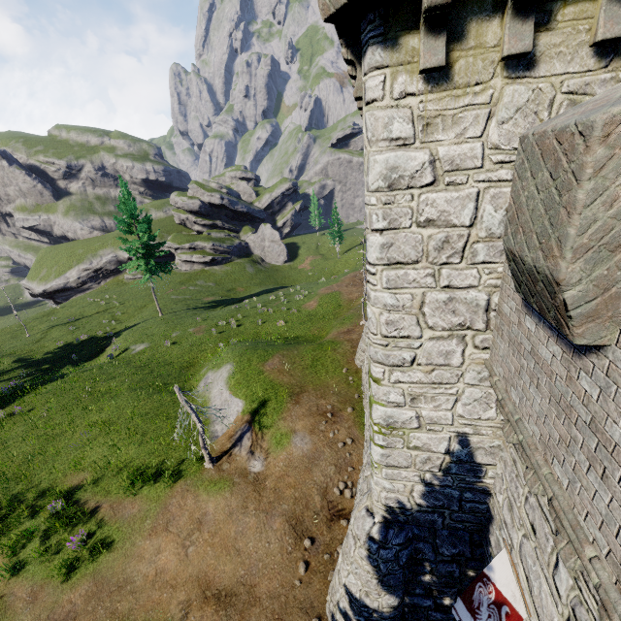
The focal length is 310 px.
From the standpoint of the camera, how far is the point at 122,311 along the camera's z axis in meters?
42.9

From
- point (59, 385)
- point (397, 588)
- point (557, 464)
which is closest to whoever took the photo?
point (557, 464)

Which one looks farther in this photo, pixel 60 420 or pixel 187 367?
pixel 187 367

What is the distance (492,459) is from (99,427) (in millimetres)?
20295

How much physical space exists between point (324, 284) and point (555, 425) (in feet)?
110

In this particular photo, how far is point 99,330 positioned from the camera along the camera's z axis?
38031mm

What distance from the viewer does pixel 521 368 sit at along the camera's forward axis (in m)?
4.43

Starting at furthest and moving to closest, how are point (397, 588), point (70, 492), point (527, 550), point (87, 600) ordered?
point (70, 492), point (87, 600), point (397, 588), point (527, 550)

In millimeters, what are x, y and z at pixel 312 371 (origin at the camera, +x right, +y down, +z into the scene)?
(143, 3577, 18312)

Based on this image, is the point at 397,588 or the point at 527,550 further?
the point at 397,588

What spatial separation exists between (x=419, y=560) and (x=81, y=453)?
1765 centimetres

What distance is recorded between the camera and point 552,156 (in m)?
2.66

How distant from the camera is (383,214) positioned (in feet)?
16.9

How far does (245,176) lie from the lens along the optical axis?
7556 centimetres

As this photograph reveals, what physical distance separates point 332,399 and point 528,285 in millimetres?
13613

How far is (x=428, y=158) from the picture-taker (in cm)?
467

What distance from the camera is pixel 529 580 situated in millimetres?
5285

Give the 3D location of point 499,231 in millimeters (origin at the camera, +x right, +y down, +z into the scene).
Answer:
(2968, -1244, 4883)

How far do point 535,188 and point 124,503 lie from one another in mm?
17909

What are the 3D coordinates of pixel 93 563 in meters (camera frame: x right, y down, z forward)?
(-8.47, 9.87, 12.12)

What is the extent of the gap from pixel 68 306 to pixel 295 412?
4776 cm

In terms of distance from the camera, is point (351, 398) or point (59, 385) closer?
point (351, 398)

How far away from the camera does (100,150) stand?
2876 inches
